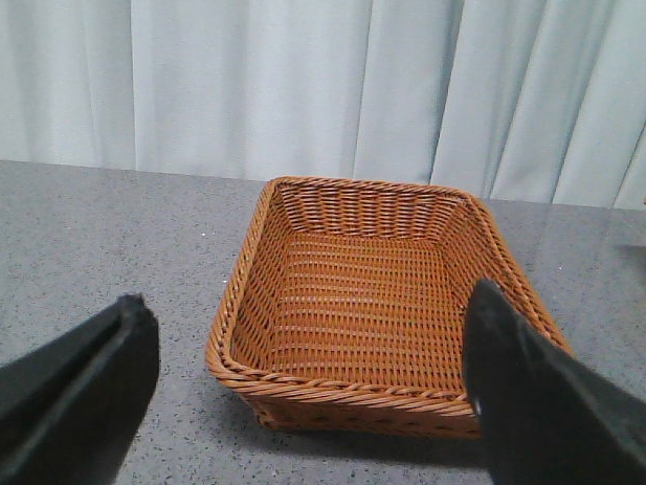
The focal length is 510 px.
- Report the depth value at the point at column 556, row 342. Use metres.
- 0.365 metres
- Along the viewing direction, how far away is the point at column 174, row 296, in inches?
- 19.2 inches
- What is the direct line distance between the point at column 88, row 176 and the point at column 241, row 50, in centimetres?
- 27.8 centimetres
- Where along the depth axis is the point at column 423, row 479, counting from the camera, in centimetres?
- 33.6 centimetres
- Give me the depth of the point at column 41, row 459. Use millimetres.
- 69 millimetres
